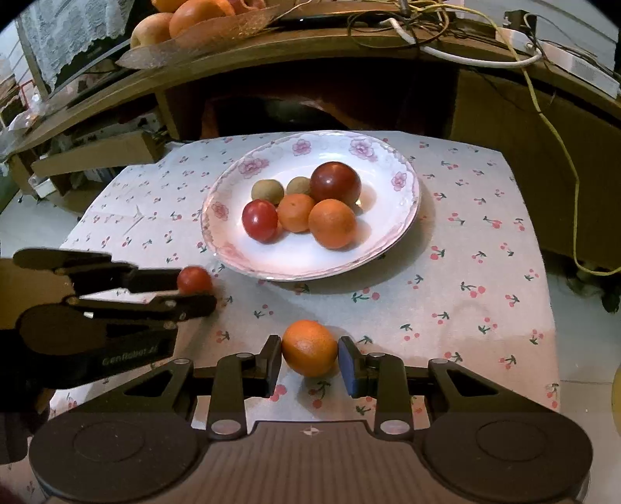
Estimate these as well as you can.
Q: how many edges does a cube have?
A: a cube has 12 edges.
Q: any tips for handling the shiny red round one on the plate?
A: grip it gently around the middle with just enough force to hold it, so the skin doesn't split or bruise.
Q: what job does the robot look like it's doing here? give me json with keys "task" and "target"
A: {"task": "picking up round produce, maybe to put it on the plate", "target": "orange fruit between the gripper fingers"}
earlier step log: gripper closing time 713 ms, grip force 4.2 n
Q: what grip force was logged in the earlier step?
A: the logged grip force was 4.2 n.
Q: How much distance separates the camera from the wooden desk at (310, 49)? In centimeters, please.
A: 24.0 cm
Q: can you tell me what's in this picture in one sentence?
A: a black gripper has its fingers around an orange fruit on a cloth-covered table, with a second black gripper at the left and a plate of small round produce behind.
